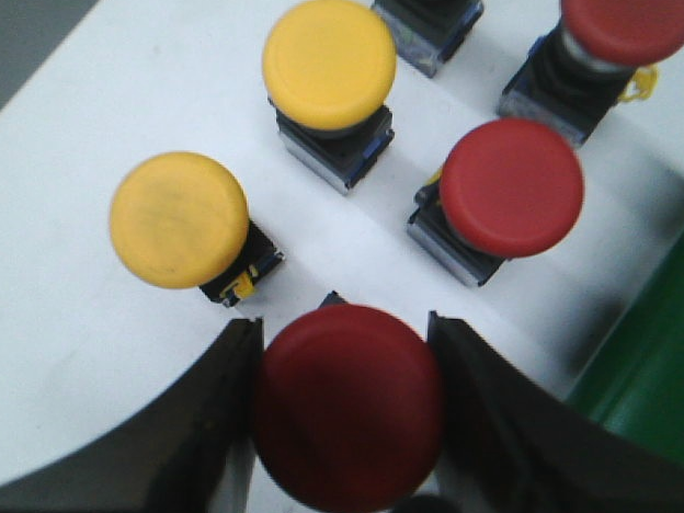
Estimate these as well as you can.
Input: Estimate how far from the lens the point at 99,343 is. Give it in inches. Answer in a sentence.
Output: The z-distance from the camera to the point at 99,343 is 8.6 in.
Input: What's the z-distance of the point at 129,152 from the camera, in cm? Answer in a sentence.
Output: The z-distance from the camera to the point at 129,152 is 22.8 cm.
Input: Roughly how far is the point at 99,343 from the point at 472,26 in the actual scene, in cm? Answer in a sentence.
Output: The point at 472,26 lies at a distance from the point at 99,343 of about 19.6 cm.
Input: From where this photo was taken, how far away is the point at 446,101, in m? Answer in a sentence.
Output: The range from the camera to the point at 446,101 is 0.226 m.
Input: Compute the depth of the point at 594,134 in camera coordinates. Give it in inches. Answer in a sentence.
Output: The range from the camera to the point at 594,134 is 8.8 in.
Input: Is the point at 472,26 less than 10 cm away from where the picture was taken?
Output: No
